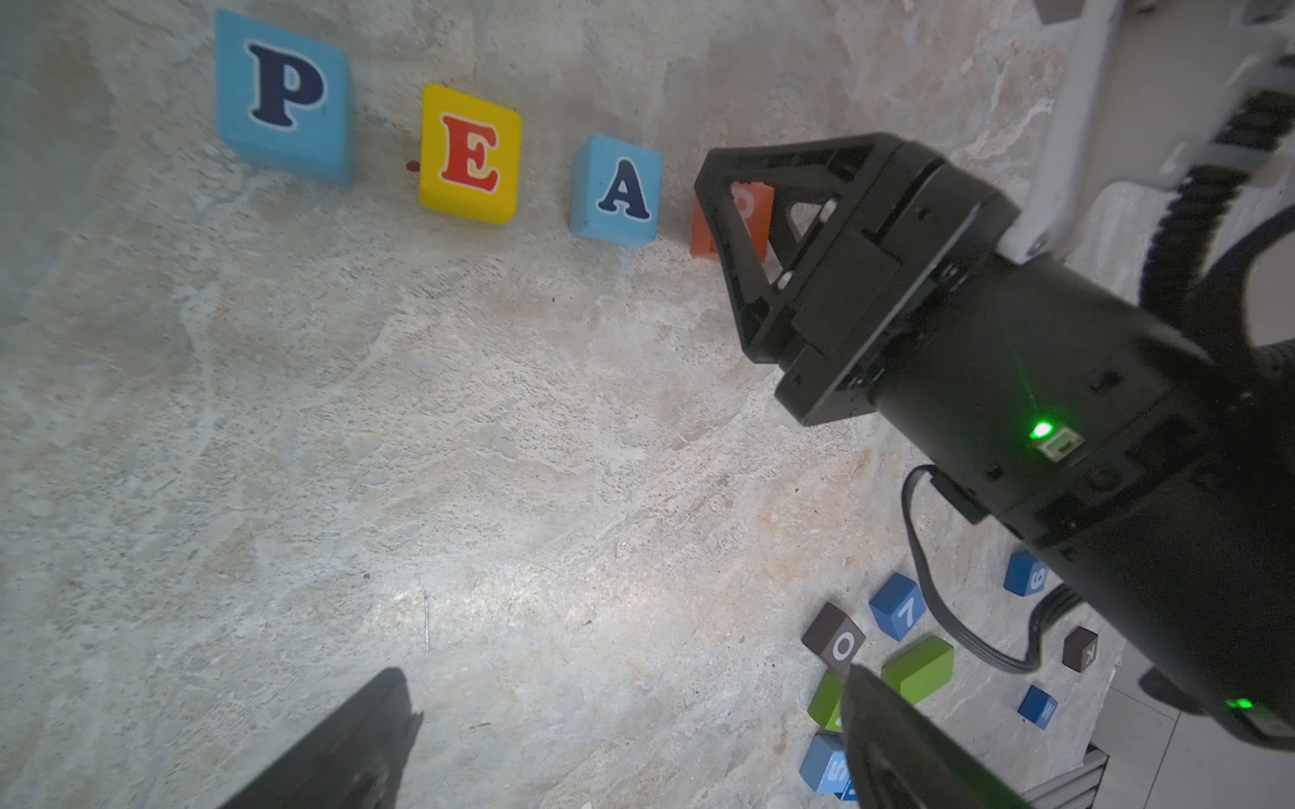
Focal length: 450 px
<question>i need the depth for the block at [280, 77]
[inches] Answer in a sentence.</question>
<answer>Measured from the camera, the block at [280, 77] is 4.6 inches away.</answer>
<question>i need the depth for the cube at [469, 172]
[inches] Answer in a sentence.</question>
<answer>Measured from the camera, the cube at [469, 172] is 5.5 inches away.</answer>
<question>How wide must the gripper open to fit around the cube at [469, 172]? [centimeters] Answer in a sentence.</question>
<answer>The real width of the cube at [469, 172] is roughly 2.9 centimeters.</answer>
